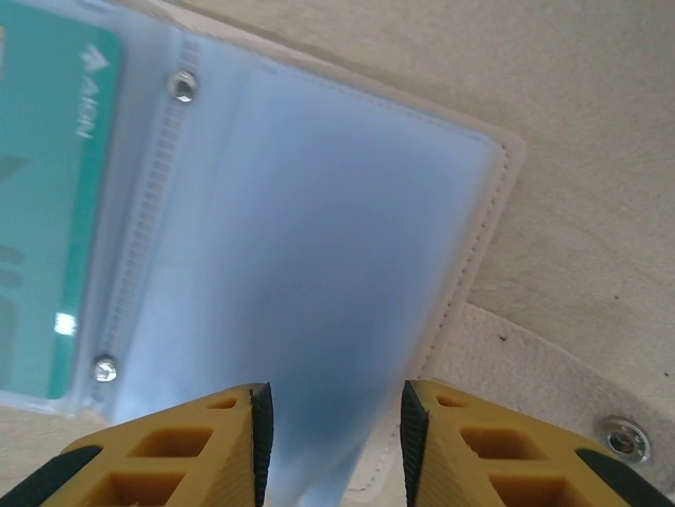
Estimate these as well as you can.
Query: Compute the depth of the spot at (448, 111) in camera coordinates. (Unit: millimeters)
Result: About 98 millimetres.
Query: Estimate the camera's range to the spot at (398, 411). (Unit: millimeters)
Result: About 114 millimetres.
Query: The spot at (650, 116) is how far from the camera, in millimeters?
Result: About 100 millimetres.
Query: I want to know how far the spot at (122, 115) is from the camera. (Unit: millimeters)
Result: About 94 millimetres.
